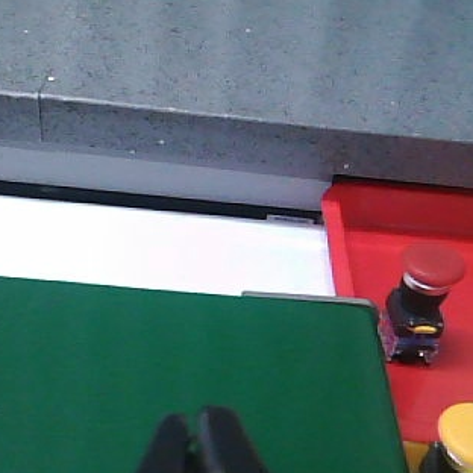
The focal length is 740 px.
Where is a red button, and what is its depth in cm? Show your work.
Position in the image: (434, 264)
Opposite edges: (404, 265), (464, 265)
Span in the image = 464 − 404 = 60 px
Actual span ≈ 3.6 cm
Depth = focal length × actual span ÷ span in the image = 740 × 3.6 ÷ 60 = 44.4 cm
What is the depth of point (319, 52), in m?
0.636
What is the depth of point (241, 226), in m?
0.595
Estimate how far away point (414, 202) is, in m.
0.576
